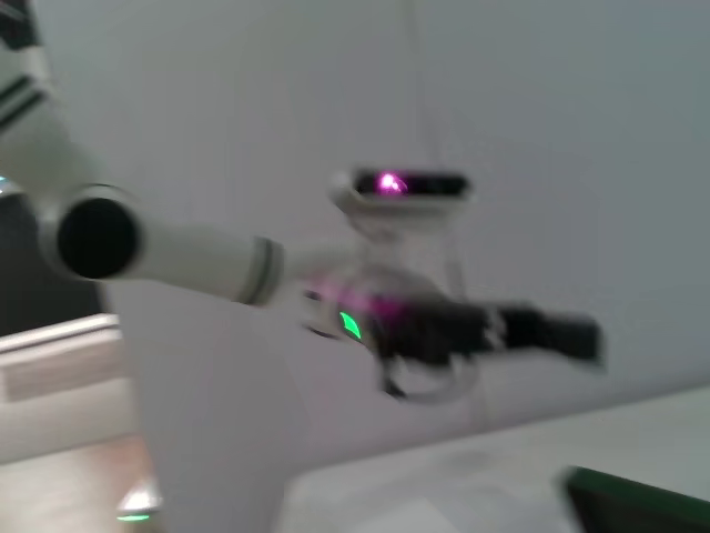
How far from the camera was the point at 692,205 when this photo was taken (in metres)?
0.807

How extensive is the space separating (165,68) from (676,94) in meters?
0.582

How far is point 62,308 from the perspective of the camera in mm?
4807

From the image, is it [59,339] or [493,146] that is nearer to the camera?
[493,146]

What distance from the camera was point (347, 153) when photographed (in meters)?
0.772

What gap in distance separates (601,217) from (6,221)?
4.804 meters

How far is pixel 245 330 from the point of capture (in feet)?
2.610

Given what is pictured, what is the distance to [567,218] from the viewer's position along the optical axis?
2.625 ft

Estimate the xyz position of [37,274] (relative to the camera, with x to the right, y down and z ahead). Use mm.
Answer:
(-2280, 46, 4757)

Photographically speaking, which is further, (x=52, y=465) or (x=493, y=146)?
(x=52, y=465)

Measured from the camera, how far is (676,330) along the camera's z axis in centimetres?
82.8

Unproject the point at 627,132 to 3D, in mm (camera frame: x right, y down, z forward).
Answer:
(308, -158, 789)

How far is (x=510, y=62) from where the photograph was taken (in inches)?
30.21

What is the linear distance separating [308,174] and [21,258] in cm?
459.3

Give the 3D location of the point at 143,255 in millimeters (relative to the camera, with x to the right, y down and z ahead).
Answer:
(-151, -9, 466)

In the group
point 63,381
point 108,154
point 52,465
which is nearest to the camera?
point 108,154

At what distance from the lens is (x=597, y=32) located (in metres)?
0.769

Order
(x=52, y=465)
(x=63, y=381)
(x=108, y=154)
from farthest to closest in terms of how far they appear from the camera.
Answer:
(x=63, y=381) → (x=52, y=465) → (x=108, y=154)

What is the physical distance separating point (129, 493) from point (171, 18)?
2.698m

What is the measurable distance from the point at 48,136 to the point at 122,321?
1.188 feet

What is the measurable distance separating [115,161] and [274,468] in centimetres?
40.5

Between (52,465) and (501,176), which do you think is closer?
(501,176)

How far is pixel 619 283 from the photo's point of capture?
2.677 feet
